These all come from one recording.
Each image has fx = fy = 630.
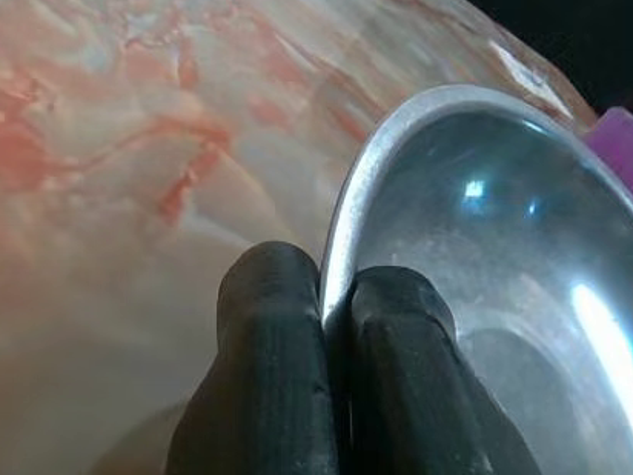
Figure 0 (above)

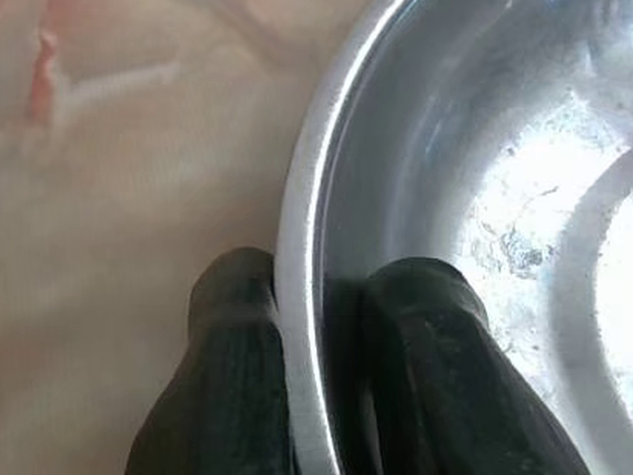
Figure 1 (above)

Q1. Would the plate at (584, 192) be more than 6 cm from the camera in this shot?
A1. Yep

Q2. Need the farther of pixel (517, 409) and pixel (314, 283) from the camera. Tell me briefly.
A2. Of pixel (517, 409) and pixel (314, 283), the one with the larger depth is pixel (314, 283).

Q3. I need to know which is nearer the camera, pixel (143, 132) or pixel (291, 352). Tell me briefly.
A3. Of pixel (143, 132) and pixel (291, 352), the lower depth value goes to pixel (291, 352).

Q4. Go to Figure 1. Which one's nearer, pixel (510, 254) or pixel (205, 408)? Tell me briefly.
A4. Of pixel (510, 254) and pixel (205, 408), the shallower in depth is pixel (205, 408).

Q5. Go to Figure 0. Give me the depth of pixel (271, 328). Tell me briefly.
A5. Measured from the camera, pixel (271, 328) is 7 cm away.

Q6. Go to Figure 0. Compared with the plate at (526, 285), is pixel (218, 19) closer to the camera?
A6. Nope

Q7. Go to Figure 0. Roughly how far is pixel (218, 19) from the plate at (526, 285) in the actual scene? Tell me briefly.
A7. distance from pixel (218, 19) to the plate at (526, 285) is roughly 20 cm

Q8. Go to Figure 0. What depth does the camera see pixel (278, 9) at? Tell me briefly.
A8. The estimated depth of pixel (278, 9) from the camera is 38 cm.

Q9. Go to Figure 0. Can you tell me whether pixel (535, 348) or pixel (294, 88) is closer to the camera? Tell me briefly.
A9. Pixel (535, 348) and pixel (294, 88) differ in depth, and the closer of them is pixel (535, 348).

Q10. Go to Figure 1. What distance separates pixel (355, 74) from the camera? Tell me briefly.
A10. Measured from the camera, pixel (355, 74) is 10 cm away.

